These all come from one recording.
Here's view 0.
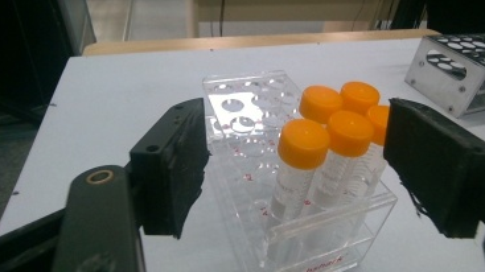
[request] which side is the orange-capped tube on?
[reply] right
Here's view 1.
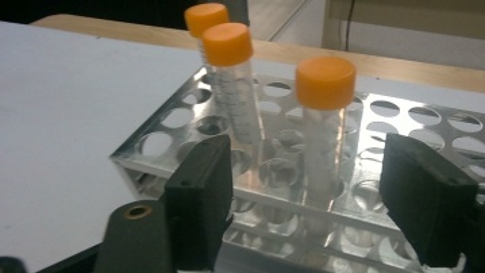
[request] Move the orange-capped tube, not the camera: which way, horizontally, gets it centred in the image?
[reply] left
